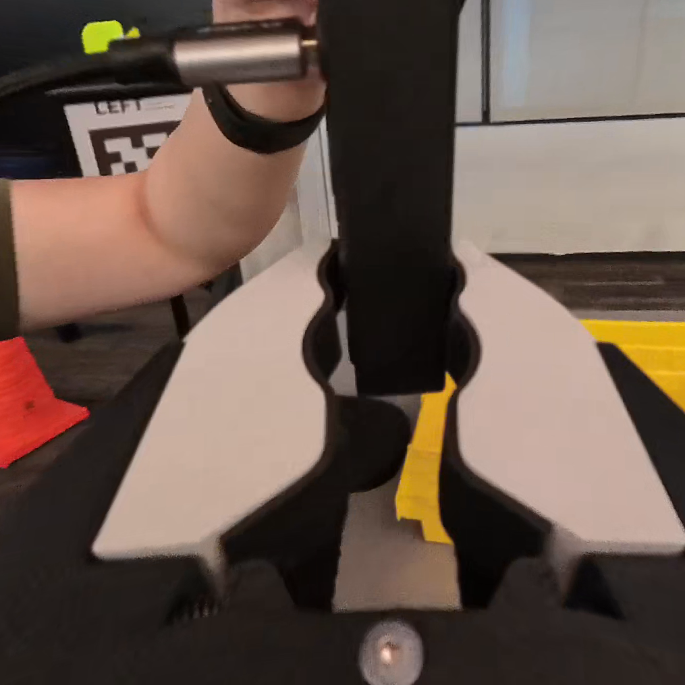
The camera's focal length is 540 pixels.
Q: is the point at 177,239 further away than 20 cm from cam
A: Yes
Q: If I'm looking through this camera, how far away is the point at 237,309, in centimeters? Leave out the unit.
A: 10.6
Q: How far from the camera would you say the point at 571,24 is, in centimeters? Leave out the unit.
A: 239.1
